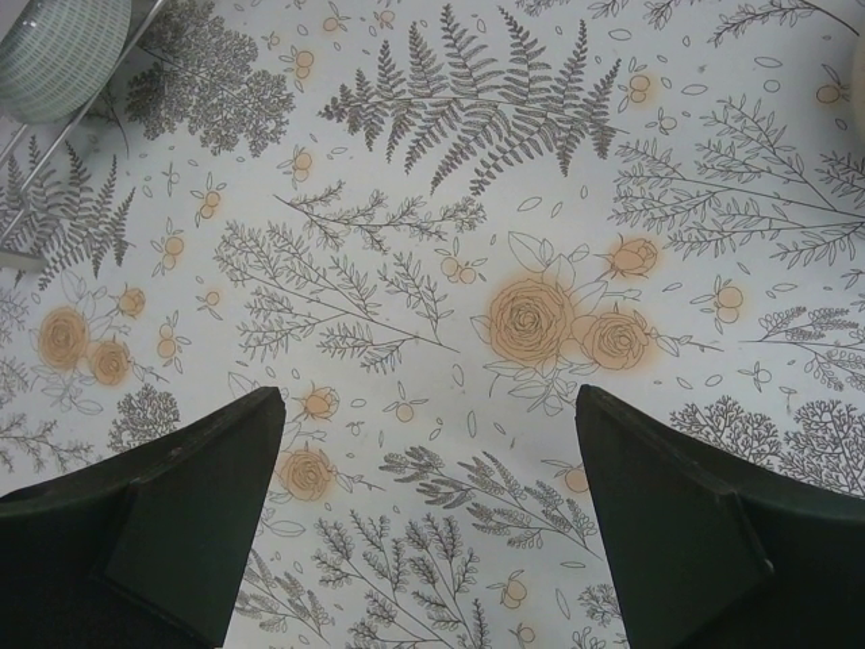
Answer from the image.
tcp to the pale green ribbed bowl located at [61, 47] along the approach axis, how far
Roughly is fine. 197 millimeters
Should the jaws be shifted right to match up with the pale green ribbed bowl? no
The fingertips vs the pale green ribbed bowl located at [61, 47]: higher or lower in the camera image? lower
